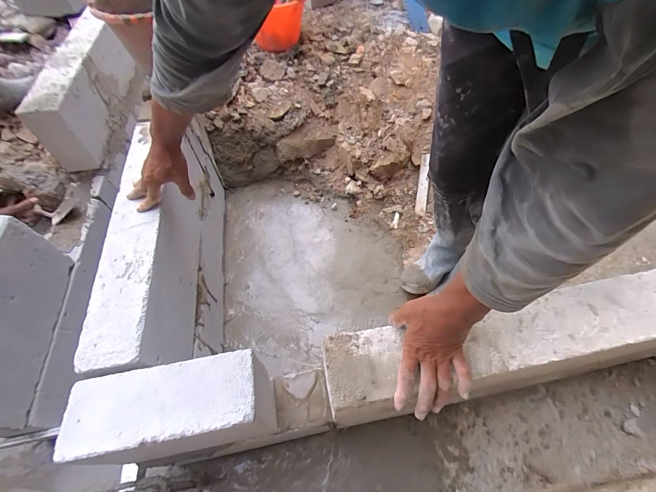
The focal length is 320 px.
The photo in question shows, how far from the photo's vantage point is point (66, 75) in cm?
80.9

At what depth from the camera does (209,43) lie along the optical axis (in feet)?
1.224

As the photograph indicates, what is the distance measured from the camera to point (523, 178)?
300 mm

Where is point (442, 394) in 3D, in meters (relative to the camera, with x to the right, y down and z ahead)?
(0.156, 0.203, 0.445)

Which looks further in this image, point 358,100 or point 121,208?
point 358,100

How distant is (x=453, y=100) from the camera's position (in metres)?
0.541

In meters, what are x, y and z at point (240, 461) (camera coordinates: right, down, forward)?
(-0.195, 0.475, 0.714)

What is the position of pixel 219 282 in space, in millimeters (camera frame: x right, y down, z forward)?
(-305, 103, 893)

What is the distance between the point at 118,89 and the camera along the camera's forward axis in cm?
101.2

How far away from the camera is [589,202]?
0.781 feet

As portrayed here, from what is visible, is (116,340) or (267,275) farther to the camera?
(267,275)

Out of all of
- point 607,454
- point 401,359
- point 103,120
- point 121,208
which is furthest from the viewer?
point 103,120

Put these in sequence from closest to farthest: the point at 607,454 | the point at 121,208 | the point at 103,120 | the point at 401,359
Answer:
1. the point at 401,359
2. the point at 121,208
3. the point at 607,454
4. the point at 103,120

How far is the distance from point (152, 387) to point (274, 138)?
2.669 feet

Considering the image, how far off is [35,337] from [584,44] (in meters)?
0.994

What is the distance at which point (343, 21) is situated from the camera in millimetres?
1101

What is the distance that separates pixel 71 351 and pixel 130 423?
1.418ft

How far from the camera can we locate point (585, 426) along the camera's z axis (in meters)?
0.748

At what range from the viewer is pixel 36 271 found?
0.663 m

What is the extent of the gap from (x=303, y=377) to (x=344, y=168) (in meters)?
0.713

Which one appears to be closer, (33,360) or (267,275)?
(33,360)

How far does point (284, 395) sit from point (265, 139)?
2.545 ft

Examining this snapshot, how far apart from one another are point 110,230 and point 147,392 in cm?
31.2
